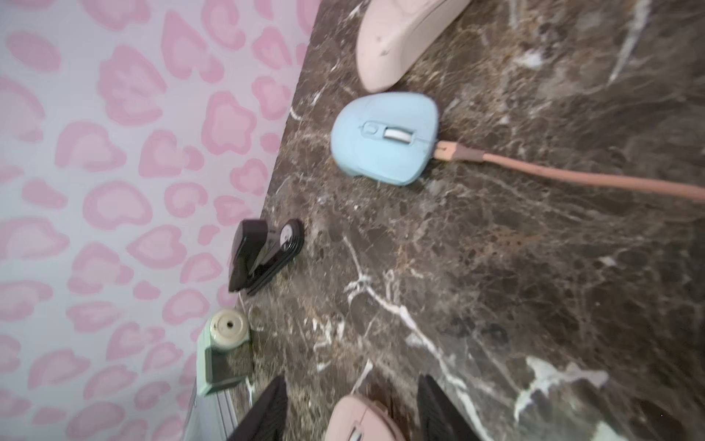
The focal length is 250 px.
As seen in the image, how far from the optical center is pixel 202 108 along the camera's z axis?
14.23 inches

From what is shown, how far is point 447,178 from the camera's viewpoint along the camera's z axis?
16.3cm

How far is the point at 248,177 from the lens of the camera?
17.05 inches

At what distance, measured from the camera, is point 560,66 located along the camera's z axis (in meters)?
0.125

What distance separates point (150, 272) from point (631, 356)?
0.527 meters

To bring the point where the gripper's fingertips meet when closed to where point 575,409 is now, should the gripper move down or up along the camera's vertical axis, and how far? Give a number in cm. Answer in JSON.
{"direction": "down", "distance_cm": 2.4}

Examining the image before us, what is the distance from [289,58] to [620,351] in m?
0.473

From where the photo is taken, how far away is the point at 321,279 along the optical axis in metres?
0.247

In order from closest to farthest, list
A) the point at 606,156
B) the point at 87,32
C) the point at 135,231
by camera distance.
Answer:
the point at 606,156 → the point at 87,32 → the point at 135,231

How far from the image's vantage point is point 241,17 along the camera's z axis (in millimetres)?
350

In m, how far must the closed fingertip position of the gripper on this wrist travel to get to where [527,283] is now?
0.095

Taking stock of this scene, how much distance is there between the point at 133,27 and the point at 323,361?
1.368 feet

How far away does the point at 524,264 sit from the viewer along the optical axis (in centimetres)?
12.5

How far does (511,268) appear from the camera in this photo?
0.424ft

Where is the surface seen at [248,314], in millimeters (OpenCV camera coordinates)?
(-150, 129, 367)

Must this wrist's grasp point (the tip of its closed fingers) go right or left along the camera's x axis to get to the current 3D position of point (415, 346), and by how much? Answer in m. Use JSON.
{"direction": "right", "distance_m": 0.043}

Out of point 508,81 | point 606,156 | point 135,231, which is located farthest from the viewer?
point 135,231

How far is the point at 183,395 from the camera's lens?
0.508 meters

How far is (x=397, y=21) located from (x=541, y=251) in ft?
0.541

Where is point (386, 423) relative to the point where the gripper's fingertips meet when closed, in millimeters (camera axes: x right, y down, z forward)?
(23, 68, 61)

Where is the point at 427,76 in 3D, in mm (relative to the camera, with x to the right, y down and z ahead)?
(59, -101, 186)

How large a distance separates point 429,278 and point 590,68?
0.128m

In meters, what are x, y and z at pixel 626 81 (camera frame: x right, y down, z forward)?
(0.120, -0.057, 0.107)

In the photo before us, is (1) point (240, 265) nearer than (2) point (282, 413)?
No

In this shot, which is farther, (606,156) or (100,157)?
(100,157)

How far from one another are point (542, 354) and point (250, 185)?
436 mm

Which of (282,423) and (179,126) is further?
(179,126)
